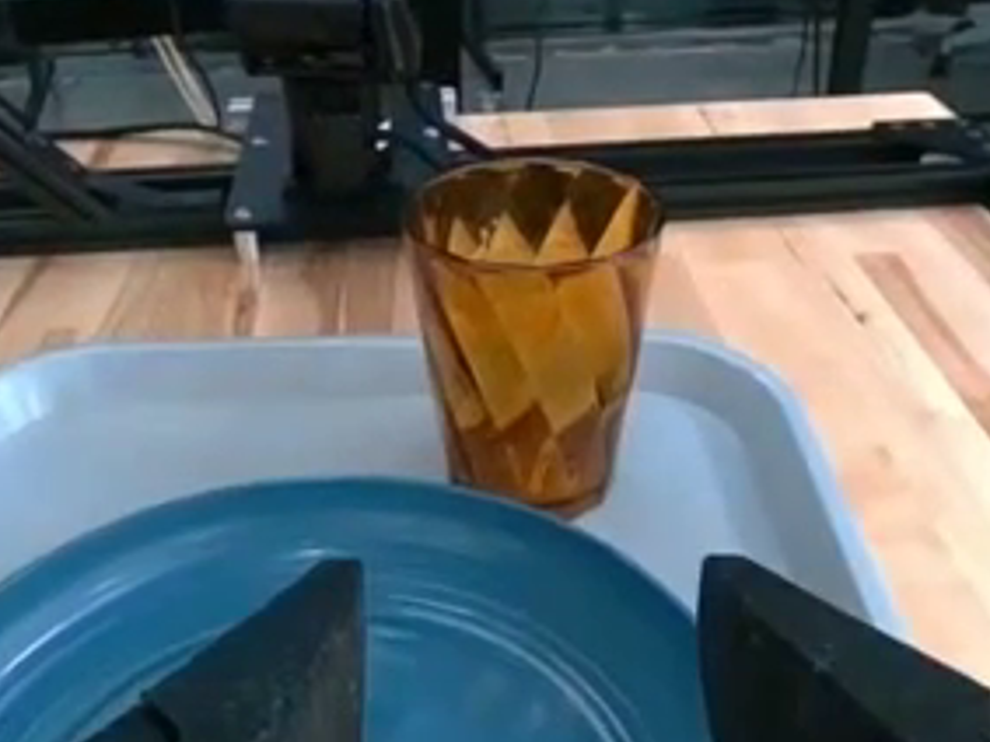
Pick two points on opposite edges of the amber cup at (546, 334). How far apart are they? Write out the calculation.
True size ~ 7.3 cm
Opposite edges: (422, 313), (640, 350)
Size in pixels = sqrt((640 - 422)**2 + (350 - 313)**2) = 221 px
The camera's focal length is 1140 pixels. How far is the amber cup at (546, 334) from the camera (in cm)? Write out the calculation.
Depth = focal length * true size / size in pixels = 1140 * 7.3 / 221 = 37.7 cm
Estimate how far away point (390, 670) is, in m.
0.344
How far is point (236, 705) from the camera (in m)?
0.072
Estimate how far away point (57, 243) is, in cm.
62.1
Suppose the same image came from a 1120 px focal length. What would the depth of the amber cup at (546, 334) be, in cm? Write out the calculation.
Depth = focal length * true size / size in pixels = 1120 * 7.3 / 221 = 37.0 cm
